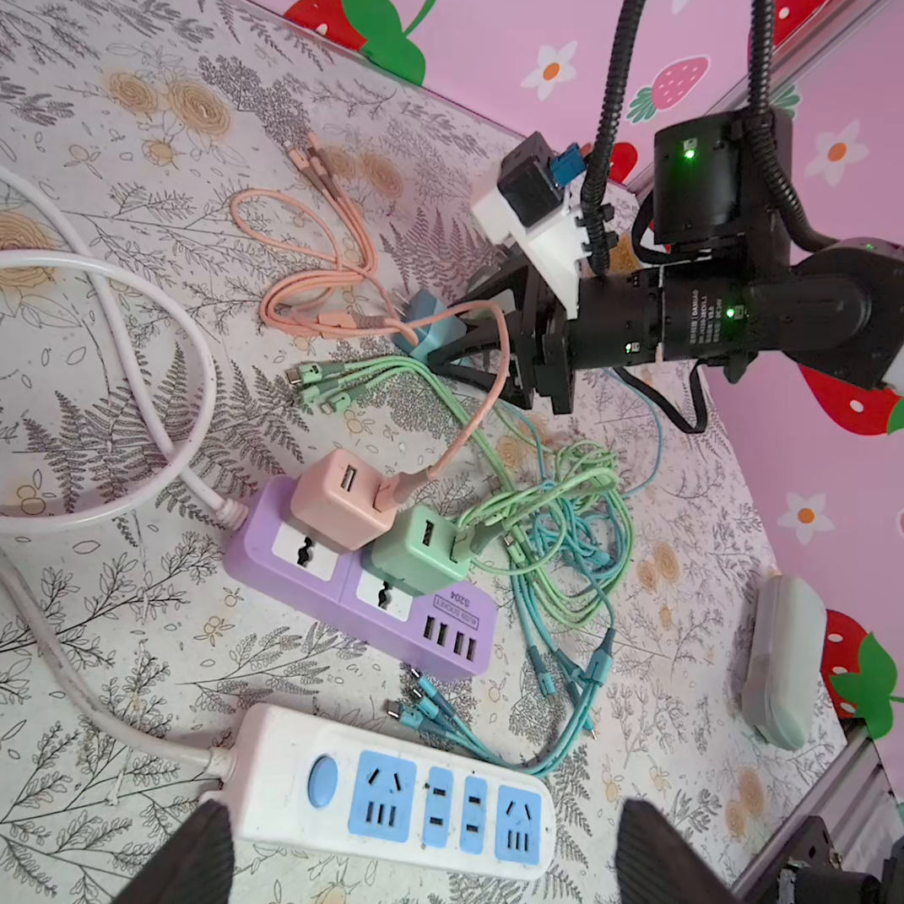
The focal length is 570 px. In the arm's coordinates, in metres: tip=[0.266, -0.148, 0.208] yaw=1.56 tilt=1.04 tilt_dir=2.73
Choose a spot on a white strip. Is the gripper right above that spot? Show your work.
White strip: at (273, 765)
Where the gripper would land: (161, 819)
Error right in the image ≈ 0.037 m
Error up in the image ≈ 0.019 m
Image right, in the arm's axes = (cos(yaw), sin(yaw)) = (cos(1.56), sin(1.56)) = (0.011, 1.000)
Image up, in the arm's axes = (-sin(yaw), cos(yaw)) = (-1.000, 0.011)
Move = error right × image right + error up × image up = 0.037 × (0.011, 1.000) + 0.019 × (-1.000, 0.011) = (-0.019, 0.037) m
New position = tip + move = (0.266, -0.148) + (-0.019, 0.037) = (0.247, -0.111) m
Distance to move = √((-0.019)² + 0.037²) = 0.042 m
Lined up (within 0.02 m)? 0.042 ≥ 0.02, so no
